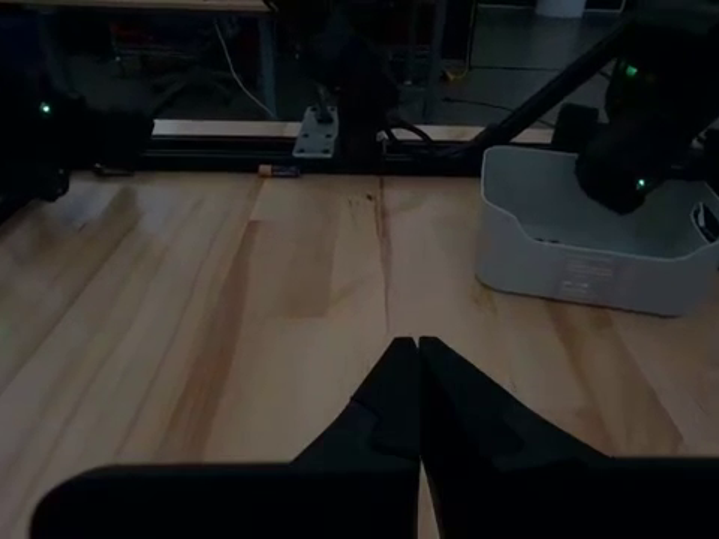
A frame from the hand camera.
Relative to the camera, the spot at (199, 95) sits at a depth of 333.3 cm.
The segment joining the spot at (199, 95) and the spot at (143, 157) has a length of 304.1 cm.
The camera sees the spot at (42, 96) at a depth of 44.5 cm.
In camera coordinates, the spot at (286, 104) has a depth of 297.1 cm.
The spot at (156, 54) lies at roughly 339.6 cm from the camera.
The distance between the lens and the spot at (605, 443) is 29.4 cm.
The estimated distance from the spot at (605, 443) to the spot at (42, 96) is 53.5 cm.
